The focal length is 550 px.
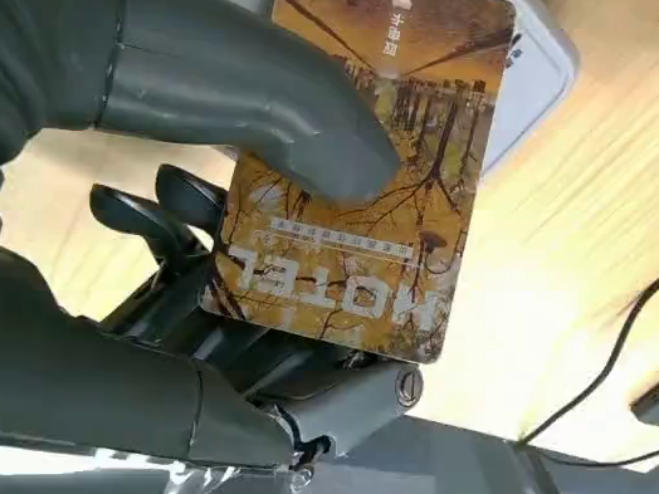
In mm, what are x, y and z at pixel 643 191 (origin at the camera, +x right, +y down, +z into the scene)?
(157, -28, 259)

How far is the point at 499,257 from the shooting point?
0.27m

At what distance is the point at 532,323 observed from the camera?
1.009 feet

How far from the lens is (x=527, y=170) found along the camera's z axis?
24.1cm

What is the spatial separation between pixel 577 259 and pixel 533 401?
0.12 m

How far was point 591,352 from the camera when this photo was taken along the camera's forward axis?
33.5 centimetres

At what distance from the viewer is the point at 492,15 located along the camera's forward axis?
12.9 cm

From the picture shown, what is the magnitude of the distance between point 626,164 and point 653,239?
6.0cm

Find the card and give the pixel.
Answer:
(385,225)

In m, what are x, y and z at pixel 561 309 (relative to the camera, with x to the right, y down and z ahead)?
(0.135, 0.036, 0.304)

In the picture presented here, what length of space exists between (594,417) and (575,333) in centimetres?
11.3

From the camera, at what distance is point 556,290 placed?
29.4 centimetres

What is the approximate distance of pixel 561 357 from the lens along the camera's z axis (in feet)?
1.09

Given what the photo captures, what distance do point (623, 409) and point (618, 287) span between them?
14.5 centimetres

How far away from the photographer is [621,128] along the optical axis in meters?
0.23
